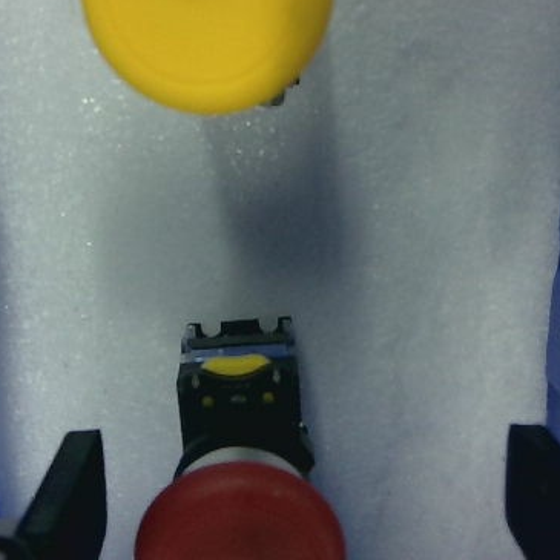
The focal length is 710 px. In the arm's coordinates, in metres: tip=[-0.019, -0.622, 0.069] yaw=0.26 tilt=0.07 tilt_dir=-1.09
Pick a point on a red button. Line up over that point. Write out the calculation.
Red button: at (229, 510)
Going straight down, the gripper lands at: (300, 449)
Error right in the picture ~ -0.015 m
Error up in the picture ~ 0.009 m (as if seen from straight overhead; perspective puts the point's pixel below the landing spot)
Picture right, in the arm's axes = (cos(yaw), sin(yaw)) = (cos(0.26), sin(0.26)) = (0.966, 0.257)
Picture up, in the arm's axes = (-sin(yaw), cos(yaw)) = (-0.257, 0.966)
Move = error right * picture right + error up * picture up = -0.015 * (0.966, 0.257) + 0.009 * (-0.257, 0.966) = (-0.017, 0.005) m
Goal = tip + move = (-0.019, -0.622) + (-0.017, 0.005) = (-0.036, -0.617) m
Length of the move = sqrt((-0.017)**2 + 0.005**2) = 0.018 m
Lined up before the move (within 0.02 m)? 0.018 < 0.02, so yes
